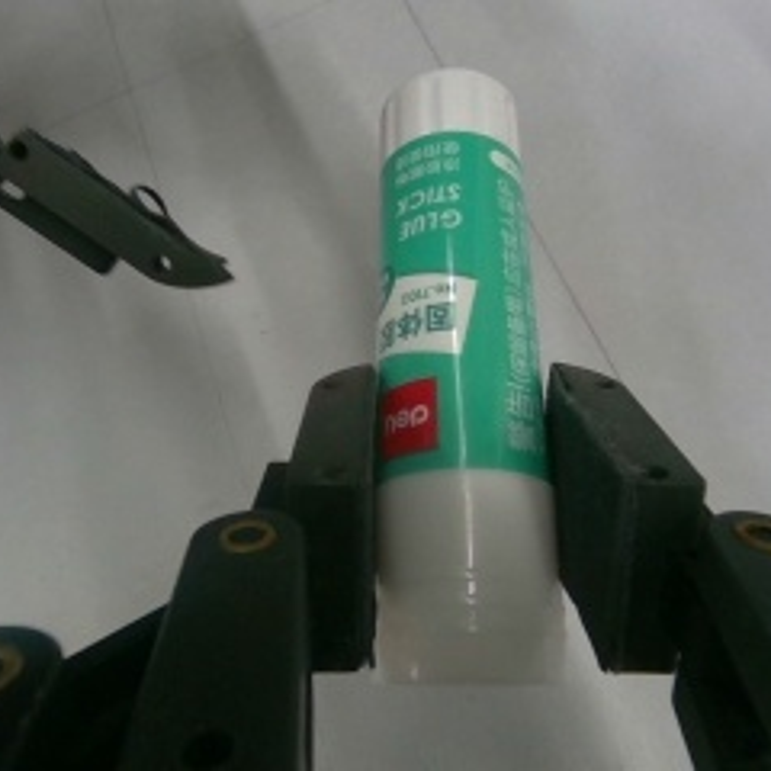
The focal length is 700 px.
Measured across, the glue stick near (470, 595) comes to 2.0 centimeters.
